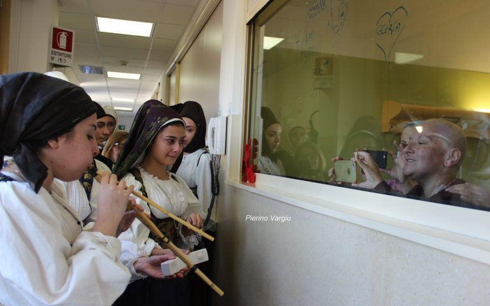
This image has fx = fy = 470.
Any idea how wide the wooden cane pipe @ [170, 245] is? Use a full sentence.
The physical width of the wooden cane pipe @ [170, 245] comes out to 0.015 metres.
